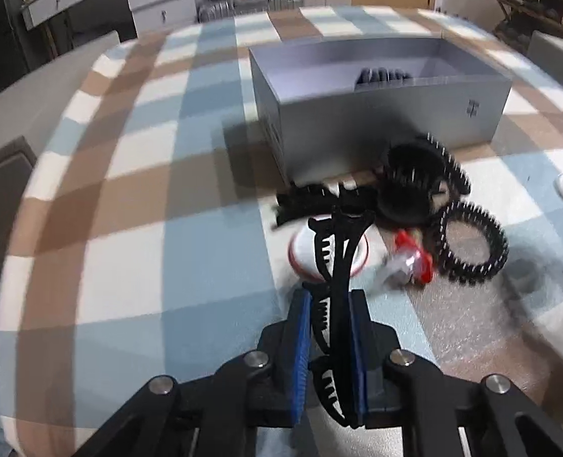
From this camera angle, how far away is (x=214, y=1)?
3.768 ft

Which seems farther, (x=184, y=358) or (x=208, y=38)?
(x=208, y=38)

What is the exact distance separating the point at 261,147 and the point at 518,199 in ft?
0.646

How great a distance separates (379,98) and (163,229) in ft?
0.508

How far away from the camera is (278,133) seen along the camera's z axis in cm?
17.4

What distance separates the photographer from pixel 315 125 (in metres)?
0.168

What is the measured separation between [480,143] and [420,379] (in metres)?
0.221

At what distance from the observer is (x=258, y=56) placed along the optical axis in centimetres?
21.5

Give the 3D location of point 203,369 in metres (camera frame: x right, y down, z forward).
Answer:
(-0.039, 0.067, 0.136)

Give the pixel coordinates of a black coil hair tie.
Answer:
[472,249]

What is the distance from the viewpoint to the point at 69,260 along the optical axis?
0.185 meters

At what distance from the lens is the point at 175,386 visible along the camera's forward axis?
0.070 meters

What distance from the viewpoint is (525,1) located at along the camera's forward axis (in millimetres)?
863

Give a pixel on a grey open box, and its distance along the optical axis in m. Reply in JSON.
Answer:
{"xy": [378, 105], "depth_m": 0.165}

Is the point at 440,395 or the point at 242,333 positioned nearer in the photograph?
the point at 440,395

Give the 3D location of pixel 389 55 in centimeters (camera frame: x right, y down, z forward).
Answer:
(9.1, -15.5, 23.4)

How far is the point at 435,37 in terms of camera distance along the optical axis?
0.222m

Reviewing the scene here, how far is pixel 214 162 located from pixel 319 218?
0.314 feet
